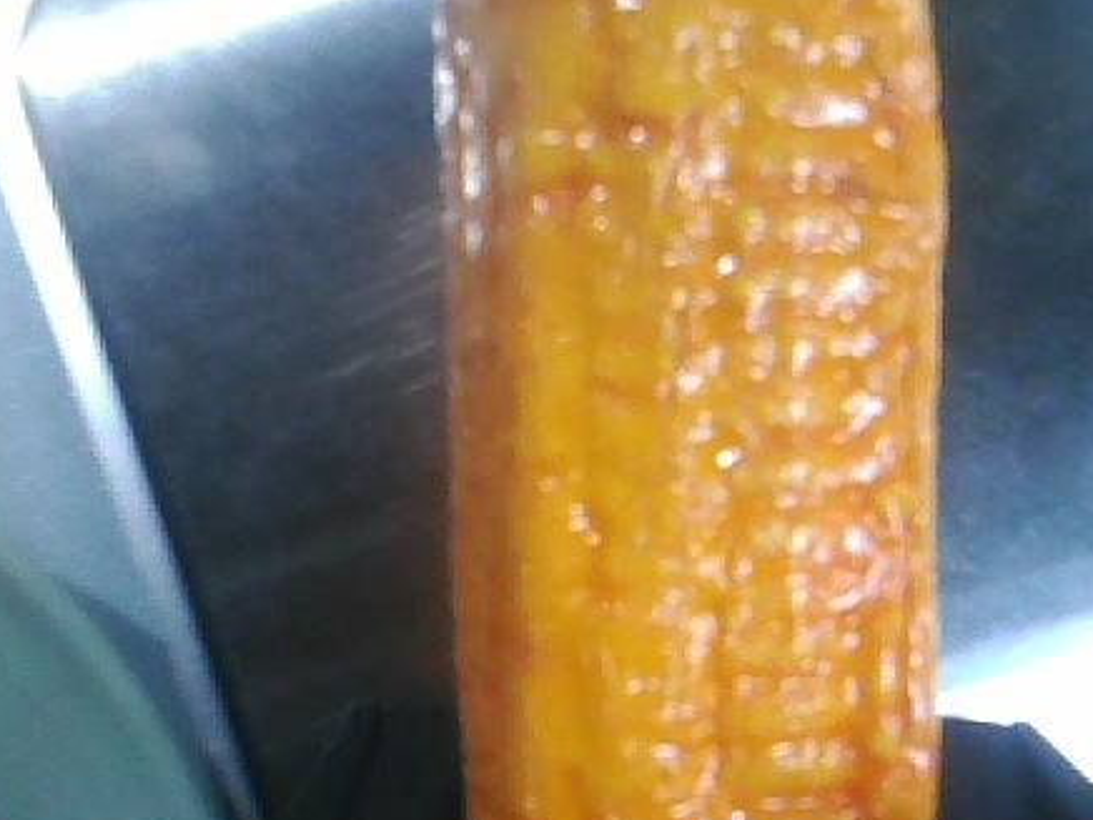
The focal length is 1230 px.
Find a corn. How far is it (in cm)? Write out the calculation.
Location: (695, 181)
Edges: (453, 577), (932, 560)
Size in the image = √((932 - 453)² + (577 - 560)²) = 479 px
True size ≈ 3.3 cm
Depth = focal length · true size / size in the image = 1230 · 3.3 / 479 = 8.5 cm
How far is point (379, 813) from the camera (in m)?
0.094
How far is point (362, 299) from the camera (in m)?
0.140
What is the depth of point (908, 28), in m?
0.084
